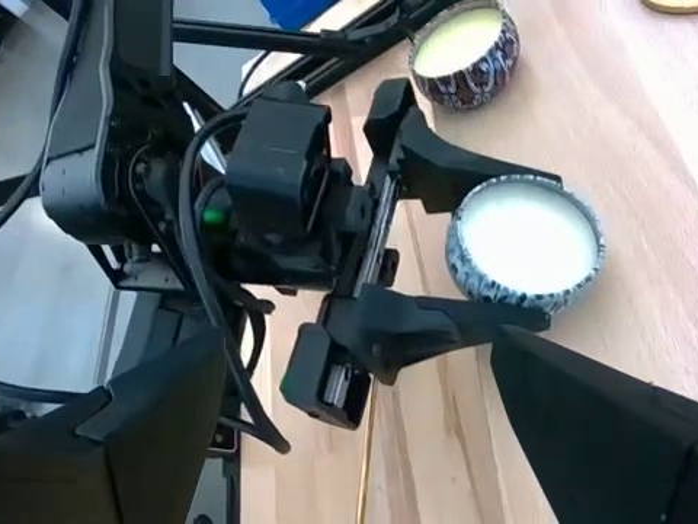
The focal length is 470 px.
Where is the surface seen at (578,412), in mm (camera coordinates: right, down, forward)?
(37, 24, 79)

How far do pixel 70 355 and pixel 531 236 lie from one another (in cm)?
261.9

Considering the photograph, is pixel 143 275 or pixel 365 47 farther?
pixel 365 47

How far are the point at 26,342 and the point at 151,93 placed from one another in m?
3.062

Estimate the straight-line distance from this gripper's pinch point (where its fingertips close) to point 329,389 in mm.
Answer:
101

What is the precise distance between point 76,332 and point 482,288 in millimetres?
2653

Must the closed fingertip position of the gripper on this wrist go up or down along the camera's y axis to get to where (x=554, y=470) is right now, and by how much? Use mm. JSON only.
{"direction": "down", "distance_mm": 18}

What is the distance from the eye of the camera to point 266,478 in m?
0.442

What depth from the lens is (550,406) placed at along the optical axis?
8.6cm

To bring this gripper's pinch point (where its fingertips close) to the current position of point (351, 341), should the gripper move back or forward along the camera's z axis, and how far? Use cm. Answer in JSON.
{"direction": "forward", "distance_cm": 8.6}

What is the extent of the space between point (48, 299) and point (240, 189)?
3095 mm

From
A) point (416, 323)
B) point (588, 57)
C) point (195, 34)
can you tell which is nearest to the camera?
point (416, 323)

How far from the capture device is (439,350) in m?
0.215

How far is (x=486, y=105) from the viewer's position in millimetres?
295

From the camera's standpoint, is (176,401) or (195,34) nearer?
(176,401)

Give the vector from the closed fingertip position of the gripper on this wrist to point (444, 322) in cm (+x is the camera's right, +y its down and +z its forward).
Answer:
(3.7, 0.6, 9.0)

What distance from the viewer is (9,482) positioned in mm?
40

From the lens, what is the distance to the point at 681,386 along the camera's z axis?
0.616 ft

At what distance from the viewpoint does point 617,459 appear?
0.071 meters

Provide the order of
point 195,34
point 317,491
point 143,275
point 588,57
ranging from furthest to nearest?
point 195,34
point 317,491
point 588,57
point 143,275

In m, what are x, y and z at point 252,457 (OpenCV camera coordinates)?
(-0.097, 0.195, 0.461)

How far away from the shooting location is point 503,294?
19.7 centimetres

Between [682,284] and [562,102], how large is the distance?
0.389ft

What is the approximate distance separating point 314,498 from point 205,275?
277 millimetres

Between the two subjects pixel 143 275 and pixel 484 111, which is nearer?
pixel 143 275

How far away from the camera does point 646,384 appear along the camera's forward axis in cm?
7.8

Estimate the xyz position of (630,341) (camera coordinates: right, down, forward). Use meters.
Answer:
(0.116, 0.033, 0.203)
